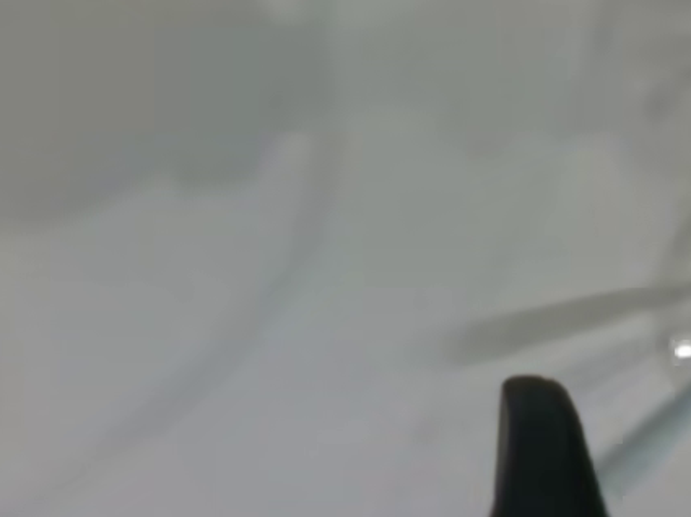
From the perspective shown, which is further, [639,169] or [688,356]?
[688,356]

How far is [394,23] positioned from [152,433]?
0.434 feet

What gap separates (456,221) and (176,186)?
0.084 metres

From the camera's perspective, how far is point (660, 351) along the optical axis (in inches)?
13.37

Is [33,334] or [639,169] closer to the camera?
[33,334]

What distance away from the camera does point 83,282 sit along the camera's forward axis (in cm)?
26.0

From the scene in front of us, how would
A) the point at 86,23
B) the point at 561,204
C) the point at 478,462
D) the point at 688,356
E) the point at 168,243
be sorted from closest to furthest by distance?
the point at 478,462
the point at 86,23
the point at 168,243
the point at 561,204
the point at 688,356

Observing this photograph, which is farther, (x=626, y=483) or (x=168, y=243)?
(x=626, y=483)

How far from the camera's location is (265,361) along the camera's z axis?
28.9cm

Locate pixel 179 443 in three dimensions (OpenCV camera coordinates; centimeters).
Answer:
(-4.7, 5.3, 28.9)

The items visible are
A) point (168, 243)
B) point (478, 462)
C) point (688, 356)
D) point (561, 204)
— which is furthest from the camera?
point (688, 356)

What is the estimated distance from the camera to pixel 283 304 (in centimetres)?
28.3

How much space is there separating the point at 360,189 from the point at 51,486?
11.8 centimetres

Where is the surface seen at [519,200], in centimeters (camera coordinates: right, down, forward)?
(5.2, -1.7, 29.7)

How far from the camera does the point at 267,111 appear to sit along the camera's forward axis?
10.20 inches

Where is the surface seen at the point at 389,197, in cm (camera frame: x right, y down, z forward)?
(1.2, -1.7, 28.2)

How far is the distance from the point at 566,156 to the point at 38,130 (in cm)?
15.1

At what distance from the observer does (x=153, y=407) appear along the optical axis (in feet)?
0.925

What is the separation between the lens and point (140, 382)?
0.278 meters

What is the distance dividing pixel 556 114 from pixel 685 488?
0.163 m

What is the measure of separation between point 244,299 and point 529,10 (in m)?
0.113

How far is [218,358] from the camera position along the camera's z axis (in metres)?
0.283

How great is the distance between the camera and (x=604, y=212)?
1.016 feet
